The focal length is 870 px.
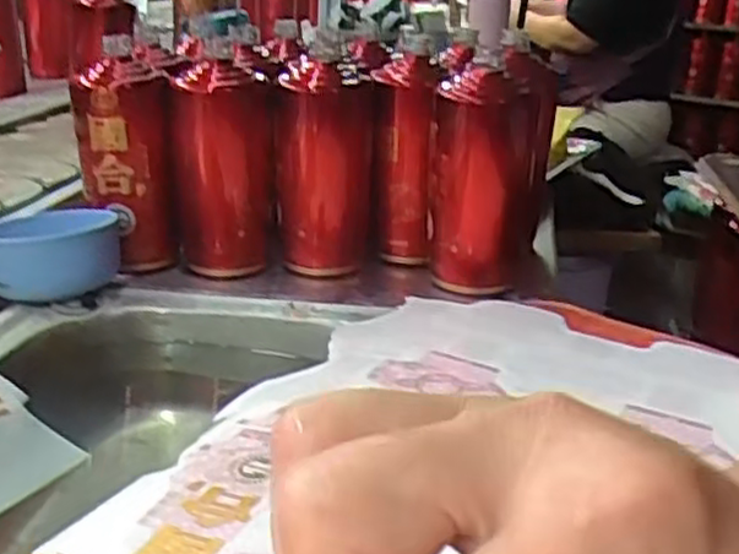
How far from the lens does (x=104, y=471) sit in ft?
1.963

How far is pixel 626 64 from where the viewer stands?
2217mm

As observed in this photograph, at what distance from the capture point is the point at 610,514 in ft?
0.439

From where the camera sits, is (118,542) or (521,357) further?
(521,357)

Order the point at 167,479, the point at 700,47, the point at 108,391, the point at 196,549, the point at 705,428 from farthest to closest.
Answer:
the point at 700,47 > the point at 108,391 > the point at 705,428 > the point at 167,479 > the point at 196,549

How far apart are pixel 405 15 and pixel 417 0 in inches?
57.09

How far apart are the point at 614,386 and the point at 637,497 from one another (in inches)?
17.49

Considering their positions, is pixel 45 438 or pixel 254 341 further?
pixel 254 341

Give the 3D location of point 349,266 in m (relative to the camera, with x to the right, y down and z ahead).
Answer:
(-0.017, -0.009, 0.763)

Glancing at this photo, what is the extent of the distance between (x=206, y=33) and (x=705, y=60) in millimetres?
2250

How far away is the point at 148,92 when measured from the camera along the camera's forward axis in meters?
0.660

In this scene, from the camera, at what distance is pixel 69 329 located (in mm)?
649

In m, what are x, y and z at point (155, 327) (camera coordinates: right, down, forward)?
(-0.167, 0.040, 0.676)

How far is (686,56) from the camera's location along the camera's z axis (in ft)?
8.462

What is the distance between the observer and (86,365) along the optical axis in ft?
2.142

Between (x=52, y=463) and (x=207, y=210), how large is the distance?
282 millimetres

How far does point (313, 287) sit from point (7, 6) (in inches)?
25.58

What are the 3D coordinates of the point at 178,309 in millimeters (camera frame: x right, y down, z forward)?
(-149, 25, 675)

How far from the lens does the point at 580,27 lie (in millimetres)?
2024

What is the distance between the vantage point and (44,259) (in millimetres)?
634

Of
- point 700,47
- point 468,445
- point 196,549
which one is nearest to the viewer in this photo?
point 468,445

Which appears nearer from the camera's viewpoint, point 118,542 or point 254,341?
point 118,542

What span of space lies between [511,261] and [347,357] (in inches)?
9.73
